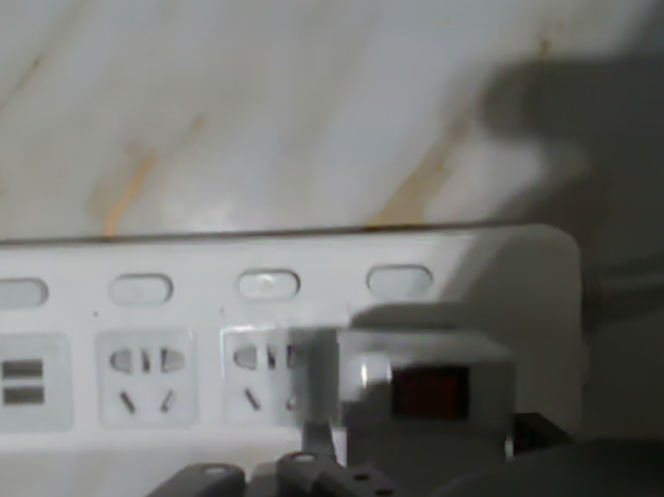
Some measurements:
depth of the spot at (41,21): 28.4 cm
the spot at (281,308) distance from viewpoint: 25.5 cm
the spot at (158,293) z distance from camera: 25.6 cm
the spot at (389,296) depth from viewpoint: 25.5 cm
the spot at (335,163) depth from viewpoint: 28.4 cm
camera depth of the spot at (330,221): 28.6 cm
